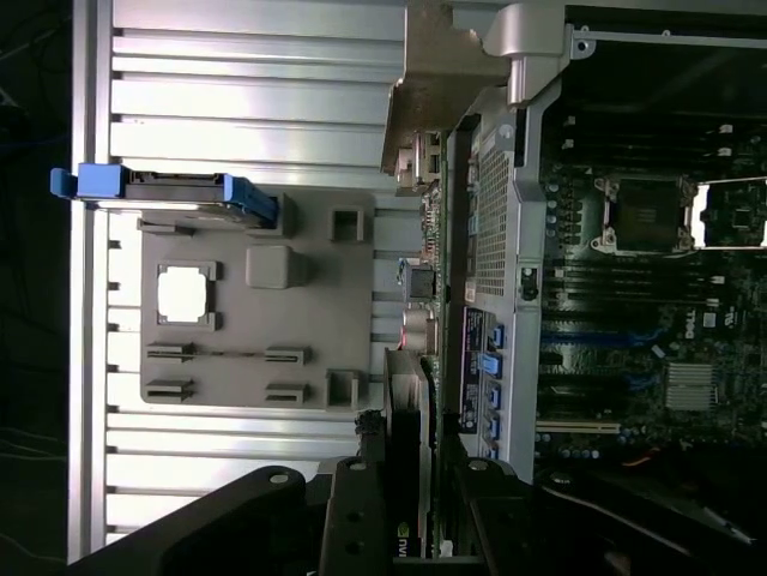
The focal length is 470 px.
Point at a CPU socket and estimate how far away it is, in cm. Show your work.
Location: (648, 209)
Endpoints: (605, 213), (691, 219)
Size in the image = sqrt((691 - 605)**2 + (219 - 213)**2) = 86 px
Physical size ~ 8.0 cm
Distance from the camera = focal length * physical size / size in the image = 470 * 8.0 / 86 = 43.7 cm
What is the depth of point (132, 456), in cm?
46.1
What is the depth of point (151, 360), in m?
0.43
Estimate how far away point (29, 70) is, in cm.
130.2
